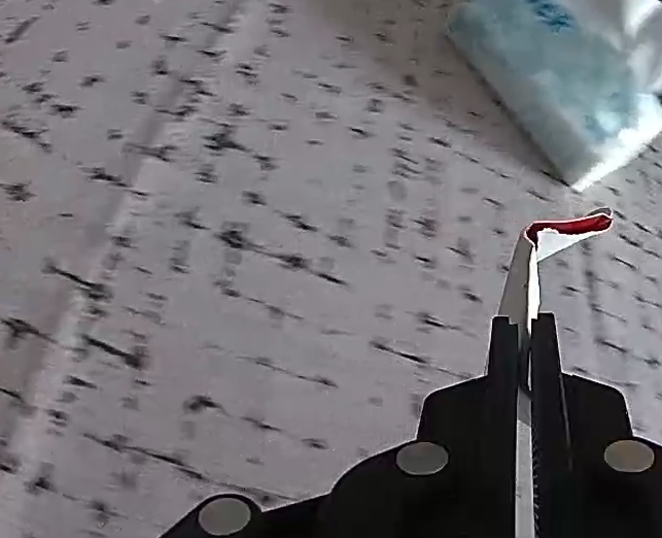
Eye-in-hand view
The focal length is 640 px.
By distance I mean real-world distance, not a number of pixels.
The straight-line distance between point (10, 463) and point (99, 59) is 16.4 cm.
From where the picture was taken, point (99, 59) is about 24.6 cm away.
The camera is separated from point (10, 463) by 15.9 cm.
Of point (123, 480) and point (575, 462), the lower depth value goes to point (575, 462).
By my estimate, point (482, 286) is 28.2 cm from the camera.
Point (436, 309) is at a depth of 26.3 cm.
